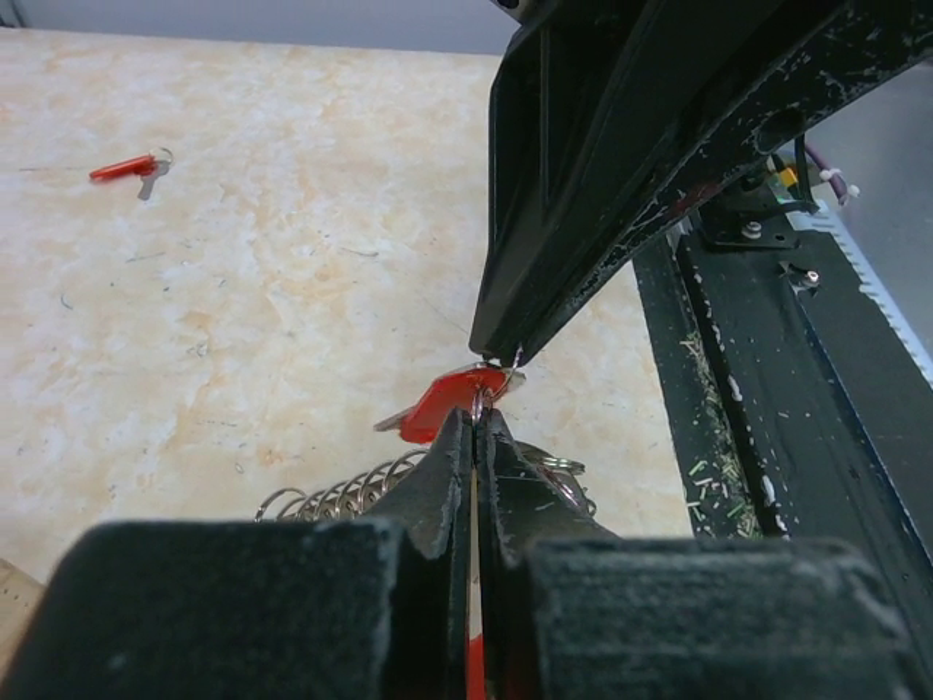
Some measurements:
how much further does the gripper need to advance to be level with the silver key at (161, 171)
approx. 31.3 cm
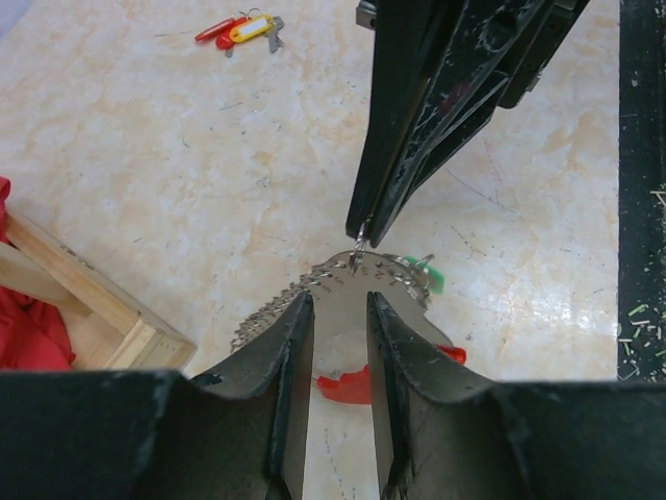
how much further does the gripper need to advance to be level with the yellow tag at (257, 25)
approx. 37.1 cm
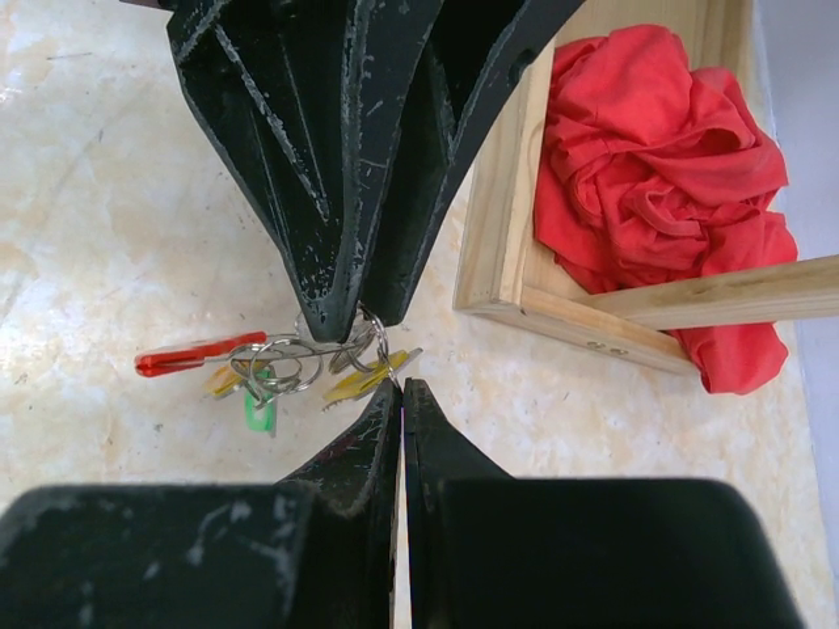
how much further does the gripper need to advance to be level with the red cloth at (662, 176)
approx. 21.8 cm
